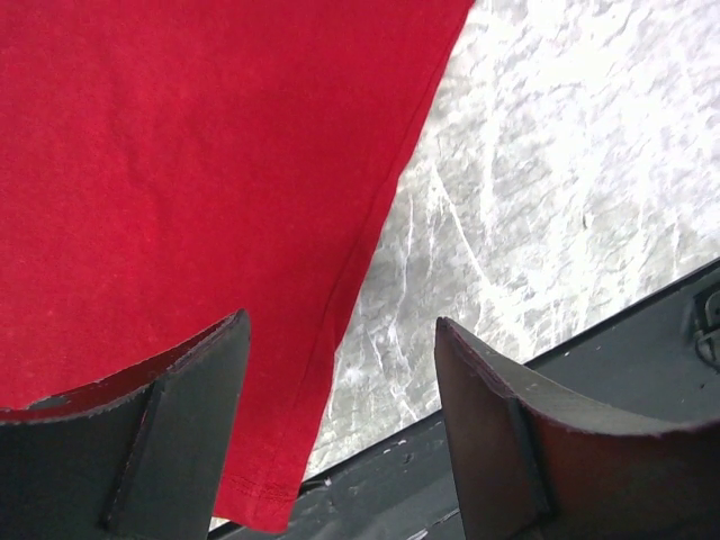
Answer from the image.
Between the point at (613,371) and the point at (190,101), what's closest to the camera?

The point at (190,101).

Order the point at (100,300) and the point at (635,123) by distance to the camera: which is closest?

The point at (100,300).

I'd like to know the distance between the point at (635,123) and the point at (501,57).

11.3 centimeters.

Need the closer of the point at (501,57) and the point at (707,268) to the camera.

The point at (501,57).

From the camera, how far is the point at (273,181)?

24.0 centimeters.

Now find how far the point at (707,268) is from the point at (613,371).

11.4 centimeters.

